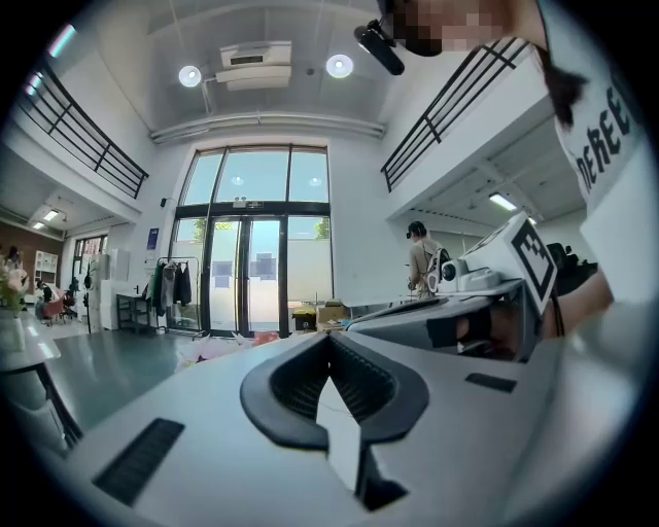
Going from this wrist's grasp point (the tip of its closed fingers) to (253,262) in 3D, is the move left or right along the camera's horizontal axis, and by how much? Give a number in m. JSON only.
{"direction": "left", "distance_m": 1.410}

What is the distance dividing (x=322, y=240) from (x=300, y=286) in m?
1.029

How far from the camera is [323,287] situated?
295.8 centimetres

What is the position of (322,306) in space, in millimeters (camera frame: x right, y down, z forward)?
(-55, 759, 2399)

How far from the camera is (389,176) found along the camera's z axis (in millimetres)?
3142

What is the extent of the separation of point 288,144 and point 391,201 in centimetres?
282.2

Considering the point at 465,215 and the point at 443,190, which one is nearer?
the point at 443,190

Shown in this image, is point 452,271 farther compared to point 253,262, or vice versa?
point 253,262

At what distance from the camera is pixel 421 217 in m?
3.269

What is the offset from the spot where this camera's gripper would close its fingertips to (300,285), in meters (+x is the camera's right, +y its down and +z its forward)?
(-0.506, 0.465, 2.799)

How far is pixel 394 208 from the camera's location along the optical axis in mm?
2899

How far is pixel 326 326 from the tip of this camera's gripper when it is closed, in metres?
2.141

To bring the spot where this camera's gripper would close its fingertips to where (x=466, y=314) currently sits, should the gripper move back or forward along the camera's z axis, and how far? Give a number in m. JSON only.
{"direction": "back", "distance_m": 0.032}

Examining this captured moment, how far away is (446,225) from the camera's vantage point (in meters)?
3.383

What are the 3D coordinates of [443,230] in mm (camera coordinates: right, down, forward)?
(2950, -720, 3348)

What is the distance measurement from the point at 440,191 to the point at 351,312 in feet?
8.900

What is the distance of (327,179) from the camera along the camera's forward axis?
329.0cm

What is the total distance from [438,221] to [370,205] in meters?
1.898

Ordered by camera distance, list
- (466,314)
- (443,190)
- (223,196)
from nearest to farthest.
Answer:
1. (466,314)
2. (443,190)
3. (223,196)

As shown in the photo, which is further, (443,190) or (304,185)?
(304,185)

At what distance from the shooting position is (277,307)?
9.115ft

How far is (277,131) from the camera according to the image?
2.936 m

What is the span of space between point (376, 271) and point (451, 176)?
6.630 feet

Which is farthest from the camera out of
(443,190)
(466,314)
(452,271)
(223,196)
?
(223,196)

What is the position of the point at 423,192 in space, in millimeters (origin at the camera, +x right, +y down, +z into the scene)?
(1591, -1073, 2186)

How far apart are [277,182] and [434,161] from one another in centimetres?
298.2

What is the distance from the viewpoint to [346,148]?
3276mm
